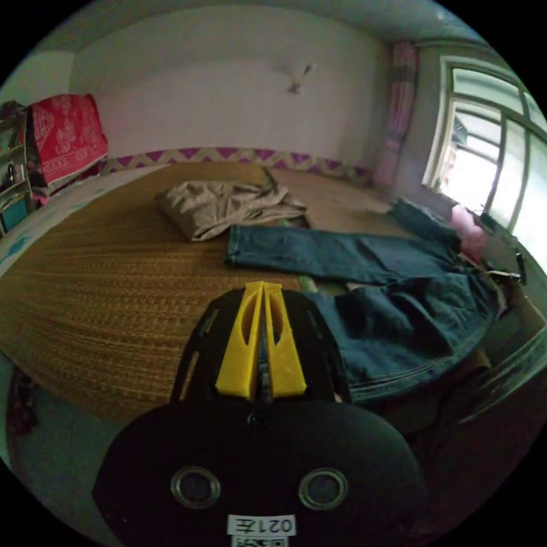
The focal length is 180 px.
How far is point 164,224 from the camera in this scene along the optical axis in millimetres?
486

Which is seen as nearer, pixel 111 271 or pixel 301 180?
pixel 111 271

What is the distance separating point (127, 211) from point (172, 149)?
1478 millimetres

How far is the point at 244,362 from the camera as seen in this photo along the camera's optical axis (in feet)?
0.226

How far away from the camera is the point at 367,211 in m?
0.937

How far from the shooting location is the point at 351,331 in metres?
0.309

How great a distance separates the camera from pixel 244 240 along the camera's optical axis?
1.424 feet

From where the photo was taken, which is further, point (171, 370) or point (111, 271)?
point (111, 271)

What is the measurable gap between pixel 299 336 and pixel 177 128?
2.209 metres

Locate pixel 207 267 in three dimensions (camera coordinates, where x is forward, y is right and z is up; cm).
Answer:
(36.2, -13.6, 1.4)

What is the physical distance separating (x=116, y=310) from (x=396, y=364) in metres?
0.500

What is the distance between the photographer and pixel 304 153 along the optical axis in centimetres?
175.2

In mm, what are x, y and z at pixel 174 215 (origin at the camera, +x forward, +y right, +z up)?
(460, -282, 170)

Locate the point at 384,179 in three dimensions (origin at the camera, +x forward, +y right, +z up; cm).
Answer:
(173.4, 129.7, 110.7)

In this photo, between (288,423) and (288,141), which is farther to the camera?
(288,141)

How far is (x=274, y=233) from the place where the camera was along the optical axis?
0.490 meters

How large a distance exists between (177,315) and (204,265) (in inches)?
5.37

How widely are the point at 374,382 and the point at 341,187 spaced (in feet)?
4.988

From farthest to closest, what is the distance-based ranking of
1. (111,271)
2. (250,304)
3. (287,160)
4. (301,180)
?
(287,160) → (301,180) → (111,271) → (250,304)

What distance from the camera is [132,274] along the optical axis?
1.025ft

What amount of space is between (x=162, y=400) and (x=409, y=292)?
1.832ft

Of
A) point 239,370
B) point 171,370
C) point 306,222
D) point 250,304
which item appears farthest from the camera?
point 306,222

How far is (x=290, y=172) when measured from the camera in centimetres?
155.8
